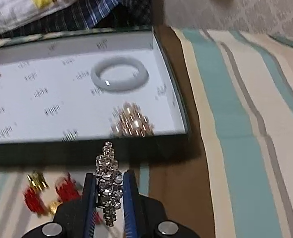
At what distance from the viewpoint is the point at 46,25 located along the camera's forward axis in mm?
736

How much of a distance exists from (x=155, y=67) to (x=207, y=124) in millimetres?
117

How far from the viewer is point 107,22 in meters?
0.849

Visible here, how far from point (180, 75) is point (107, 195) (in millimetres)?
223

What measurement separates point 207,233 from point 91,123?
15.3 cm

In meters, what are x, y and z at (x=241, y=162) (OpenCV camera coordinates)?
(0.087, 0.038, 0.213)

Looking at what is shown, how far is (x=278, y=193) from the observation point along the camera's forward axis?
0.618 feet

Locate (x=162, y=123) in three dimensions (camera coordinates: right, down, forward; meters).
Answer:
(0.017, 0.005, 0.249)

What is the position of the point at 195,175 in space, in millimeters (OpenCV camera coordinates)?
(42, 46, 204)

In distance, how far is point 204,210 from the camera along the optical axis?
0.180 meters

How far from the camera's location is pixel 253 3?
0.704 meters

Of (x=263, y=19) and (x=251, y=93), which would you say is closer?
(x=251, y=93)

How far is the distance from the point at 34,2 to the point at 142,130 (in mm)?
679

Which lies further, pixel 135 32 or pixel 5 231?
pixel 135 32

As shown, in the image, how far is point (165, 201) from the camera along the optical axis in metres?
0.188

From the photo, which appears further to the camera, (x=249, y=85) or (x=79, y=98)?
(x=249, y=85)

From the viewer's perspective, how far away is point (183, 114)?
0.215 metres

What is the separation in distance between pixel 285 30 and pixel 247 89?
55.3cm

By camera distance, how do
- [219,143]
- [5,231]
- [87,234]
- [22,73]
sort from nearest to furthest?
[87,234], [5,231], [219,143], [22,73]

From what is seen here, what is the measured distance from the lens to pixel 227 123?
25.1 cm

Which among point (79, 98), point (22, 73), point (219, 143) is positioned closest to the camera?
point (219, 143)

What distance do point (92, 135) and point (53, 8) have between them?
642mm

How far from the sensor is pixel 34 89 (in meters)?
0.297
